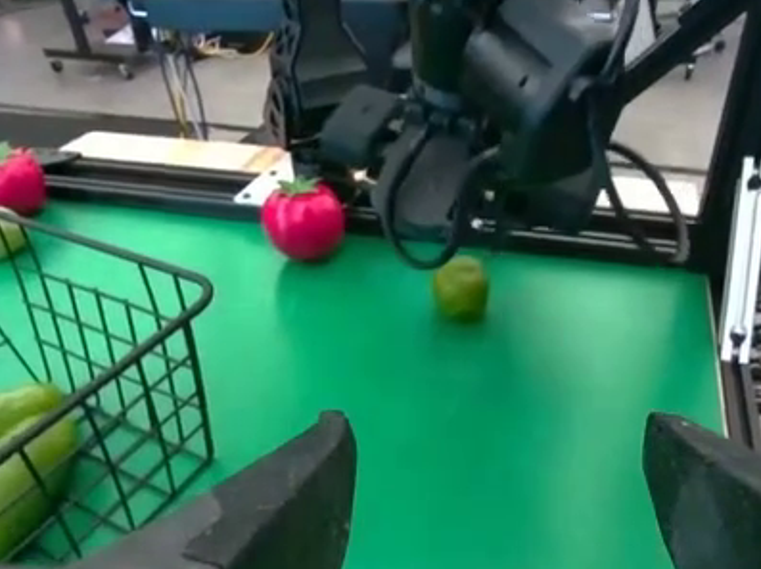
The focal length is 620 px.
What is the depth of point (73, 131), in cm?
311.8
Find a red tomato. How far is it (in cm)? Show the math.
Location: (301, 207)
Edges: (261, 219), (344, 219)
Span in pixels = 344 - 261 = 83 px
Actual span: about 6.9 cm
Distance = focal length * actual span / span in pixels = 620 * 6.9 / 83 = 51.5 cm
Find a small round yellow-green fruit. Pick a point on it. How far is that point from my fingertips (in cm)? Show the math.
Where the fingertips would meet: at (504, 438), depth: about 11.0 cm
Small round yellow-green fruit: at (461, 278), depth: about 46.3 cm
Forward = object depth - fingertip depth = 46.3 - 11.0 = 35.3 cm
Right of the fingertips: about 0.1 cm
Down from the fingertips: about -5.7 cm
Straight-line distance = sqrt(forward^2 + right^2 + down^2) = sqrt(35.3^2 + 0.1^2 + (-5.7)^2) = 35.8 cm
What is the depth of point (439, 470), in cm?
36.6
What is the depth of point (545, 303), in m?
0.497
